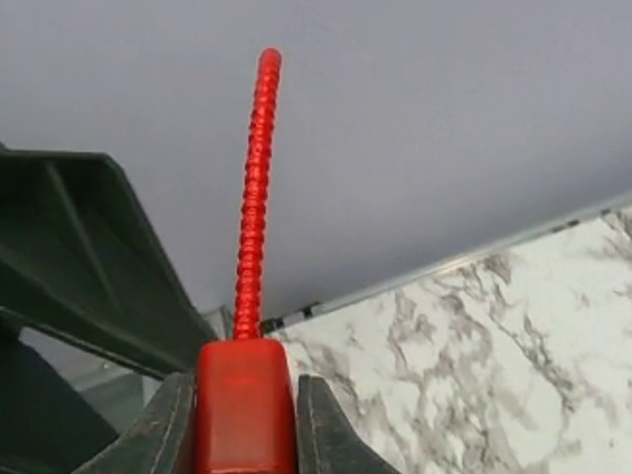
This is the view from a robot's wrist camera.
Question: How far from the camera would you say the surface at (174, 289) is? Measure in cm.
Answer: 21.0 centimetres

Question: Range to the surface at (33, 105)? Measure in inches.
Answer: 23.3 inches

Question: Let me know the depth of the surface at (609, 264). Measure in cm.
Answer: 66.0 centimetres

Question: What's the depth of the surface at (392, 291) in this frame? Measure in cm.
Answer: 71.4 centimetres

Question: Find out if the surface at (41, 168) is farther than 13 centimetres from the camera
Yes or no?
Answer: yes

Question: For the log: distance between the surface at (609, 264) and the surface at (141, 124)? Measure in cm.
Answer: 41.3 centimetres

